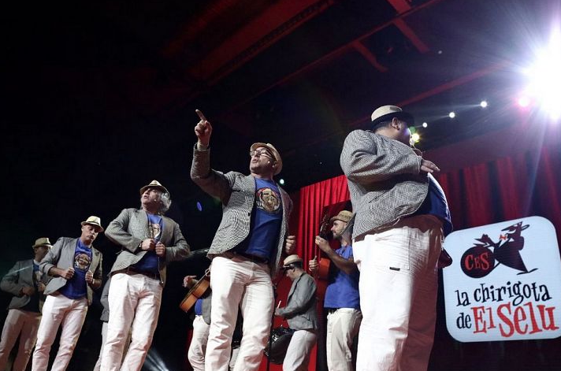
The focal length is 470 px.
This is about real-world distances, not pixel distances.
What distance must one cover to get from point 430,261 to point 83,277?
12.6 feet

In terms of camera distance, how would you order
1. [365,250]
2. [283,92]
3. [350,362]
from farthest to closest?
[283,92]
[350,362]
[365,250]

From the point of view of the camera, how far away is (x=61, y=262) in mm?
4770

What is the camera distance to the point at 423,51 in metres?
5.77

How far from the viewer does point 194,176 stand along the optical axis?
9.43 feet

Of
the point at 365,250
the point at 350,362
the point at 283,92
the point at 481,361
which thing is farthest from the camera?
the point at 283,92

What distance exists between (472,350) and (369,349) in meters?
3.89

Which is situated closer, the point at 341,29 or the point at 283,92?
the point at 341,29

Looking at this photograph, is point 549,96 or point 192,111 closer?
point 549,96

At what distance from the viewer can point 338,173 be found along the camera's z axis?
732 cm

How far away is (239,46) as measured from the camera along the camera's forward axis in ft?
21.8

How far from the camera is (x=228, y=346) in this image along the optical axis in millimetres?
2682

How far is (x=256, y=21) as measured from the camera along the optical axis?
6.29 metres

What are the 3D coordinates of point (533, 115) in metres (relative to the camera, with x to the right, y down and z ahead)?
(3.03, -0.84, 5.60)

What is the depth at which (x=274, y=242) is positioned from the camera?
9.91ft

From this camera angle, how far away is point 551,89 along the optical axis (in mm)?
5524

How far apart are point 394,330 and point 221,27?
5.52 metres

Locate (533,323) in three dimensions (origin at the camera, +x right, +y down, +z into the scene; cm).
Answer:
(261, 142, 482)

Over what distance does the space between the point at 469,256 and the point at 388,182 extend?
3892 millimetres

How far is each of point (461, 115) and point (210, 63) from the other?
141 inches

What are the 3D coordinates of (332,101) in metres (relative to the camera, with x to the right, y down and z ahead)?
(0.77, -1.24, 6.85)

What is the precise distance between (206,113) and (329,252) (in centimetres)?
392
